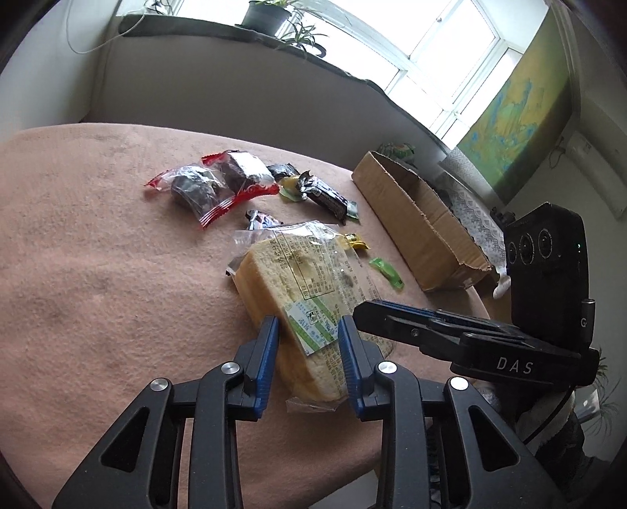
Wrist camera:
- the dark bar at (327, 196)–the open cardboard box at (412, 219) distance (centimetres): 11.7
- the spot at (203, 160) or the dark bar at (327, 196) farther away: dark bar at (327, 196)
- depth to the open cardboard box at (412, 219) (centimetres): 29.6
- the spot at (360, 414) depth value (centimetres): 6.5
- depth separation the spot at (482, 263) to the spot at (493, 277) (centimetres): 71.7
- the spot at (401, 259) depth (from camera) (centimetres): 31.3
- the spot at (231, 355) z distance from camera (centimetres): 13.4
